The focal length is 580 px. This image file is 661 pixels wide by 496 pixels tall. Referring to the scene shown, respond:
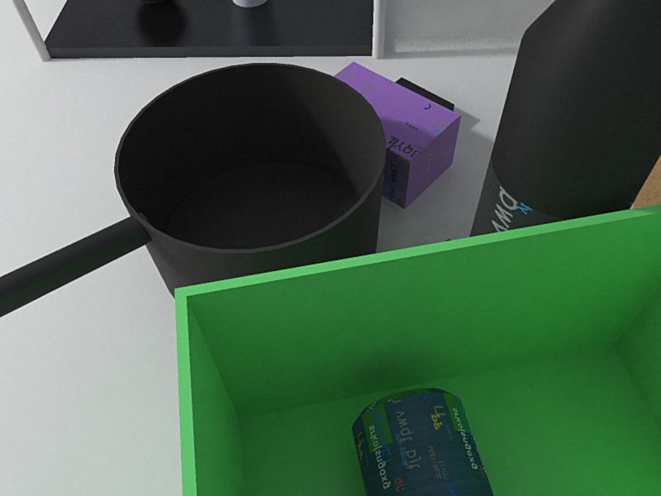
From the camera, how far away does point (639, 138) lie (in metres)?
0.281

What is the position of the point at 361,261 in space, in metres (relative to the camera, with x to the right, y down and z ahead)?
(0.016, 0.007, 0.298)

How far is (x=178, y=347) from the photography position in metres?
0.272

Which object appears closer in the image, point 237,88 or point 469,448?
point 469,448

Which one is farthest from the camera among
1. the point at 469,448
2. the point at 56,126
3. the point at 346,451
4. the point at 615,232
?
the point at 56,126

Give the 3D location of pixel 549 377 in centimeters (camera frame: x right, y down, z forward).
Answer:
(16.3, 9.6, 43.5)

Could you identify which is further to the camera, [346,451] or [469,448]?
[346,451]

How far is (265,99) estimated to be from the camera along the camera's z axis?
0.518m

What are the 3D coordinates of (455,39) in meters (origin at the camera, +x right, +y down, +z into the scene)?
(0.150, -0.250, 0.699)

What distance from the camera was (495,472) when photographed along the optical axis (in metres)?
0.395

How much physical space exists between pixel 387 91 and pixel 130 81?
0.311 meters

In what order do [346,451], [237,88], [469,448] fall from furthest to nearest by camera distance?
[237,88], [346,451], [469,448]

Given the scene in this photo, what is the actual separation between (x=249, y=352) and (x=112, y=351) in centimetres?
17.0

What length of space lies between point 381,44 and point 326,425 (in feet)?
1.441

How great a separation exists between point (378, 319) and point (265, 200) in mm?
238

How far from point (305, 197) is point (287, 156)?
0.168ft

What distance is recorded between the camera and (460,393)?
429 mm

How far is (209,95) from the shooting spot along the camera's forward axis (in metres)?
0.501

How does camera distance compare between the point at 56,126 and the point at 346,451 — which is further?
the point at 56,126

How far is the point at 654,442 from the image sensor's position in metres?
0.404

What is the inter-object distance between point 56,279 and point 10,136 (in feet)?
1.108

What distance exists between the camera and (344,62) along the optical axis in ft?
2.225

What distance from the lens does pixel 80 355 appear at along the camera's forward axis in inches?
18.12
